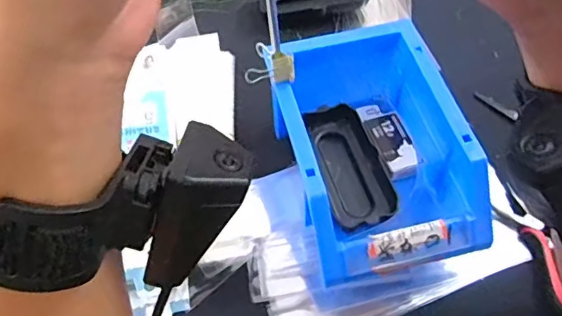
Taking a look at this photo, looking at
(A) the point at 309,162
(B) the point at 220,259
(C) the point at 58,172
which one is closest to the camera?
(C) the point at 58,172

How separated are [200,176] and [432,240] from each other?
0.754 ft

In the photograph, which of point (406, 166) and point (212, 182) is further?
point (406, 166)

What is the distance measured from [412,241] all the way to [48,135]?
0.895 ft

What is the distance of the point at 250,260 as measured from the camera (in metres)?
0.398

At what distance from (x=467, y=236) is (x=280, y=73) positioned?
0.176 metres

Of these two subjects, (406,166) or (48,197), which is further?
(406,166)

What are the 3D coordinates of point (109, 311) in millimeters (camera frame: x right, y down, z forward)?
(-72, 64, 217)

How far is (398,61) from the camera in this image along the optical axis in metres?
0.428

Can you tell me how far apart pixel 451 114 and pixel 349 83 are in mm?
109

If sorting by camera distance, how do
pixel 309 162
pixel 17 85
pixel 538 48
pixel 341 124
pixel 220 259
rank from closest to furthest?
pixel 17 85 → pixel 538 48 → pixel 309 162 → pixel 220 259 → pixel 341 124

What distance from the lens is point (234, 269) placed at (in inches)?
15.63

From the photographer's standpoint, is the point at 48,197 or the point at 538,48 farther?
the point at 538,48

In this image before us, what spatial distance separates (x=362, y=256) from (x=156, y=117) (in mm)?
195

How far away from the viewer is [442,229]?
35.8 centimetres

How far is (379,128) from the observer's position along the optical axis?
438mm

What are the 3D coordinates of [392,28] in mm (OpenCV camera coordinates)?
(89, -104, 414)

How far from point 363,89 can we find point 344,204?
0.108 metres

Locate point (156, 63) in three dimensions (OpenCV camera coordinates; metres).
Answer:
(-0.111, -0.084, 0.459)

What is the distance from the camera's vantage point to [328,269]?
34.9cm

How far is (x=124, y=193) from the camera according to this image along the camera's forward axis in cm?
18.1

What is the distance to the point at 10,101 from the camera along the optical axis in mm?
130

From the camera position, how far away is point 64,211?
0.535 ft
